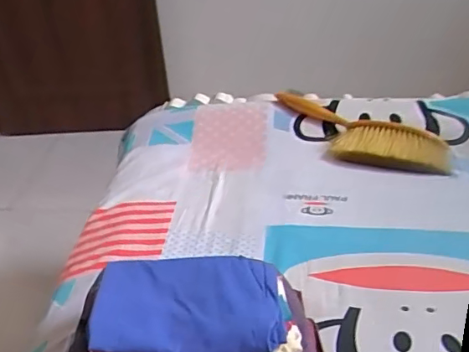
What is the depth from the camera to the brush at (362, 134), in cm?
109.7
